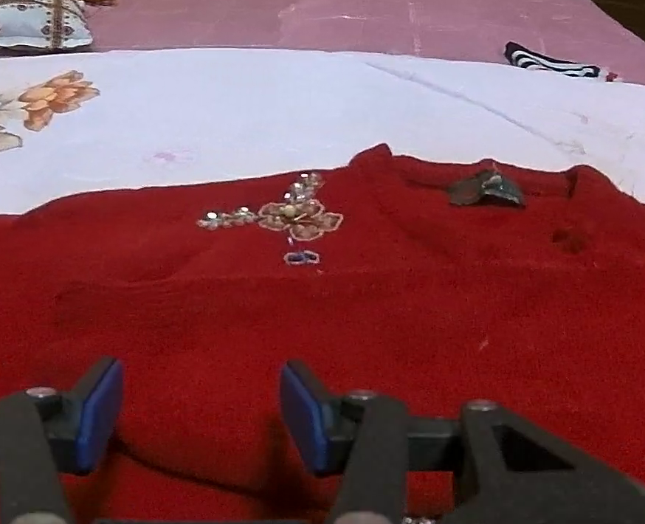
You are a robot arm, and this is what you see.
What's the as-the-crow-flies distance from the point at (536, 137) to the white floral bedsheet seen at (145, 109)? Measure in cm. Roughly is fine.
27 cm
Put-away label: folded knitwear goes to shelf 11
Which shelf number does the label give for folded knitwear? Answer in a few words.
Shelf 11
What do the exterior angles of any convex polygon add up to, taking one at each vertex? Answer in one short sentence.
They add up to 360 degrees.
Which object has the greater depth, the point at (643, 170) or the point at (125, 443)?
The point at (643, 170)
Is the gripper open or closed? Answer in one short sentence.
The gripper is open.
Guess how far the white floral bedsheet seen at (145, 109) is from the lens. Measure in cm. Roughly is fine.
36 cm
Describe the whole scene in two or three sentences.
A red knitted garment with a beaded decoration lies spread out on a white cloth with a floral print. Behind it are a pinkish surface, part of a patterned cushion-like item and a small black-and-white striped item. The dark jaws of a gripper with blue pads reach in from the bottom of the picture.
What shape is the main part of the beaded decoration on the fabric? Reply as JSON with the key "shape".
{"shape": "flower"}
